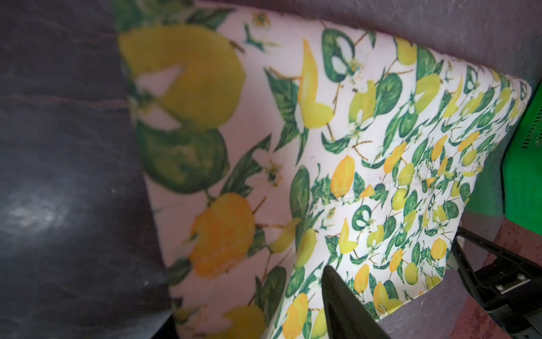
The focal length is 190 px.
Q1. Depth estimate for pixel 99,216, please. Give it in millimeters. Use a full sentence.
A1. In this image, the depth of pixel 99,216 is roughly 66 mm.

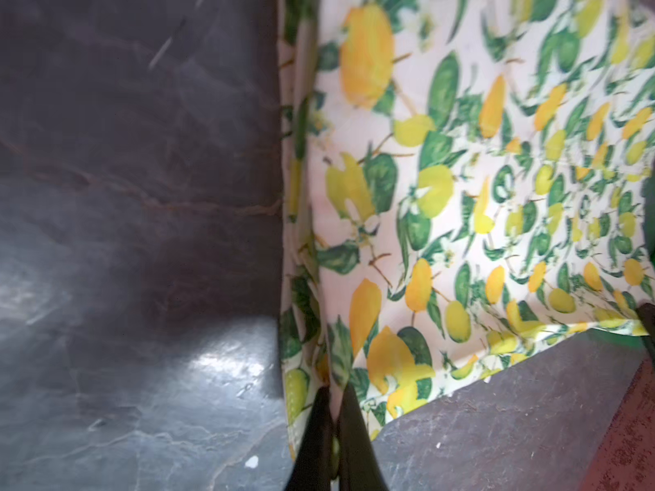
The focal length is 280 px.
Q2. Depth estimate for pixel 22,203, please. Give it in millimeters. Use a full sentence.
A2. In this image, the depth of pixel 22,203 is roughly 71 mm.

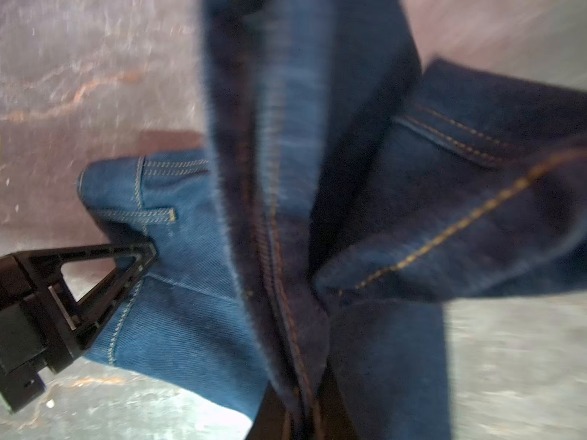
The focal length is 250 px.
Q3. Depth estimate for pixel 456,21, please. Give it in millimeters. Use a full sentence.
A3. In this image, the depth of pixel 456,21 is roughly 188 mm.

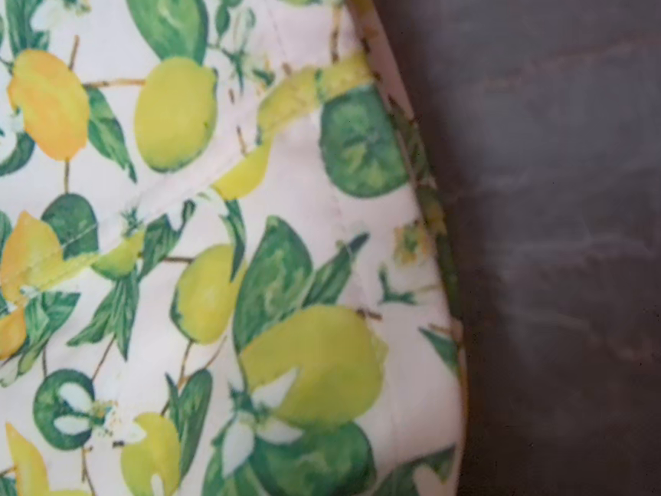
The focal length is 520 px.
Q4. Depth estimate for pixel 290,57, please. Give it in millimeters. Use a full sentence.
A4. In this image, the depth of pixel 290,57 is roughly 97 mm.

